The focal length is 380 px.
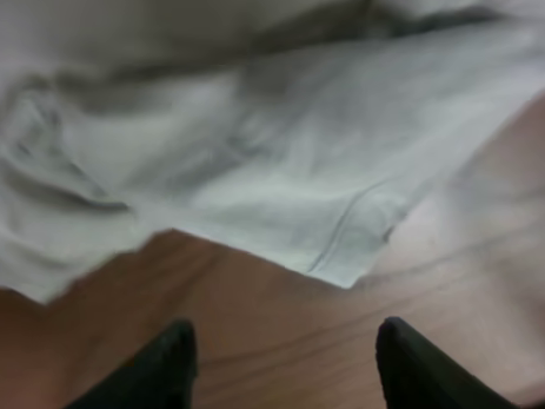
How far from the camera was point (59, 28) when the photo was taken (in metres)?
0.152

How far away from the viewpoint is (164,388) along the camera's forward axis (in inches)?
2.88

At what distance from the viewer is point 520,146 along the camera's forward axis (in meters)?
0.154

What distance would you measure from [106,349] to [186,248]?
101 millimetres

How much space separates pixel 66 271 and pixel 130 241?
0.134ft

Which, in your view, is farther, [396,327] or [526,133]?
[526,133]

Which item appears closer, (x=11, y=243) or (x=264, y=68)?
(x=264, y=68)

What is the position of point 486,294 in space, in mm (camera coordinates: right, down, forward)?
(110, 46, 191)

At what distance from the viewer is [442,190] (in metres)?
0.166

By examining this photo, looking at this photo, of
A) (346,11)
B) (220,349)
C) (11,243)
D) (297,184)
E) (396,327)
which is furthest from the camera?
(220,349)

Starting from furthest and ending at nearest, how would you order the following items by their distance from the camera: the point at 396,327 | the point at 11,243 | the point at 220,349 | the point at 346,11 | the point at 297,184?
1. the point at 220,349
2. the point at 11,243
3. the point at 297,184
4. the point at 346,11
5. the point at 396,327

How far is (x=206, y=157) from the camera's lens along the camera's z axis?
16.9 cm

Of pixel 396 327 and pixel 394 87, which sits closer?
pixel 396 327

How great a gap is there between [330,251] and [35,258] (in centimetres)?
15.2

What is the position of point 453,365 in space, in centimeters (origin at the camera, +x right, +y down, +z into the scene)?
(3.2, 2.9, 6.7)

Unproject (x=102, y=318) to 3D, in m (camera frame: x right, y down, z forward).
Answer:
(-0.100, 0.068, 0.230)

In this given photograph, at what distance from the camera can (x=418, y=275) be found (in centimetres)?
19.0

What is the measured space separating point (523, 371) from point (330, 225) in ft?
0.490

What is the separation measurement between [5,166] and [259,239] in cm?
12.5

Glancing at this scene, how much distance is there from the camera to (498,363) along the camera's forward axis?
0.697ft

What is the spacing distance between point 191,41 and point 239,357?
0.581ft

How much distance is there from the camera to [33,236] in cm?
20.0

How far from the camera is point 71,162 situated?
17.9 cm
